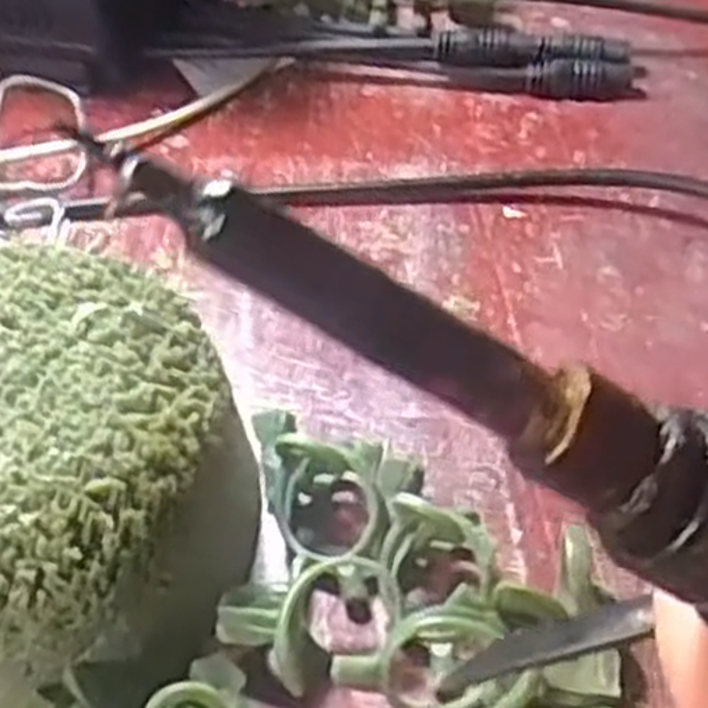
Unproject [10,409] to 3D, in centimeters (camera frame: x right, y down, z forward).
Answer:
(-6.8, 1.1, 21.3)

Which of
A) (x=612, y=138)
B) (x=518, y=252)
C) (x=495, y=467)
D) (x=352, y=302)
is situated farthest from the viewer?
(x=612, y=138)

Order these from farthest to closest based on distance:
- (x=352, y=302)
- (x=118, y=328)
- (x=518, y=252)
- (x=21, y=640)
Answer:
(x=518, y=252)
(x=118, y=328)
(x=21, y=640)
(x=352, y=302)

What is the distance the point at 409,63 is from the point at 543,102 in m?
0.047

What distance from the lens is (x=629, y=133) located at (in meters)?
0.363

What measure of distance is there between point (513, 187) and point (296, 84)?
0.316ft

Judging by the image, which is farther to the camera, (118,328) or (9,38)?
(9,38)

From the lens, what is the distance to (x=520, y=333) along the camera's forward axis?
0.296m

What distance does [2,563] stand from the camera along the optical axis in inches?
7.55

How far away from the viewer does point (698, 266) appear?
0.315 metres

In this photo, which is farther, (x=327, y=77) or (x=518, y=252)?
(x=327, y=77)

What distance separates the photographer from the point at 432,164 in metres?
0.350

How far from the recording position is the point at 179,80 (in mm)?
388

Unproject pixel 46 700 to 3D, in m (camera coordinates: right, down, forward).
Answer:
(-0.055, 0.062, 0.194)

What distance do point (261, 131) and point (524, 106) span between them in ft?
0.289

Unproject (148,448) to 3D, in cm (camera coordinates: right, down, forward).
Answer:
(-3.9, 1.8, 20.7)

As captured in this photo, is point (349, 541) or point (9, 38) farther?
point (9, 38)

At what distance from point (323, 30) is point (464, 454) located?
0.203 meters

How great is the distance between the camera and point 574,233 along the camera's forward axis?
0.325m

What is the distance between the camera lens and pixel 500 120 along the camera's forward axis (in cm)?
36.7

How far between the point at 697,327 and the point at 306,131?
0.143 meters

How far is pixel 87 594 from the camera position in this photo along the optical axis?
0.198 m

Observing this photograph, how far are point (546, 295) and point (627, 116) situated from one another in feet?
0.314
